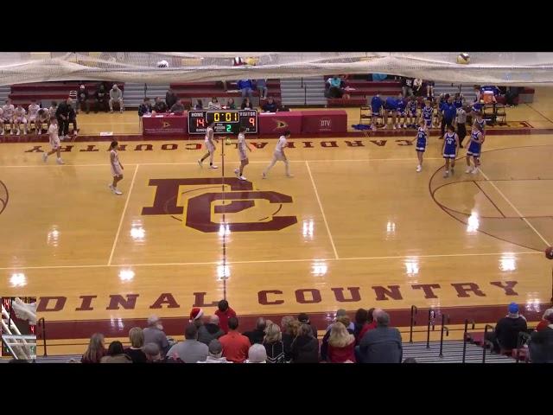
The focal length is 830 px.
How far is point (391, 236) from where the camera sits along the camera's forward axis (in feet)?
56.9

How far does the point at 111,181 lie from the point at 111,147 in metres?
1.95

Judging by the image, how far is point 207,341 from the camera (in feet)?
35.4

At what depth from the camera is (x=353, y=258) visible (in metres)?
16.3

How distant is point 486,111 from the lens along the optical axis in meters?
29.1

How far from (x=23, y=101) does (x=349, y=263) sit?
62.1 feet

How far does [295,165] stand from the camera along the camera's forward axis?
22.5 meters

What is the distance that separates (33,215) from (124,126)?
30.7 ft

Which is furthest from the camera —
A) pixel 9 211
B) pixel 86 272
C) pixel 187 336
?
pixel 9 211

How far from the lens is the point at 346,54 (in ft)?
27.3

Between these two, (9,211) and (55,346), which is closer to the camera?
(55,346)

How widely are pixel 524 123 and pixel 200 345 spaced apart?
20.4 meters

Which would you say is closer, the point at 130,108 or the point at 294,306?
the point at 294,306

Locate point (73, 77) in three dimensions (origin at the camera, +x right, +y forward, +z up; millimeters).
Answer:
(-2104, 8531, 1344)

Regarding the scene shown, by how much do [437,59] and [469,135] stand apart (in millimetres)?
17753

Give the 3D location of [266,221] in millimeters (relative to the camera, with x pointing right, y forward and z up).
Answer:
(-220, 18281, -316)

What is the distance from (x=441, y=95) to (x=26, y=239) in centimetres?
1558

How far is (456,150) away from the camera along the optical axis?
22.1m

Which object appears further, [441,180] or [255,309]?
[441,180]

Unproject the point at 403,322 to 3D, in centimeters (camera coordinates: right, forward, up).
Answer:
(213, 1380, -191)

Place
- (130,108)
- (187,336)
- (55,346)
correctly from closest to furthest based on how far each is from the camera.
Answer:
(187,336), (55,346), (130,108)

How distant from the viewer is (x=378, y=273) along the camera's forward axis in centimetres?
1559

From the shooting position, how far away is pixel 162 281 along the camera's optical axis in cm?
1535
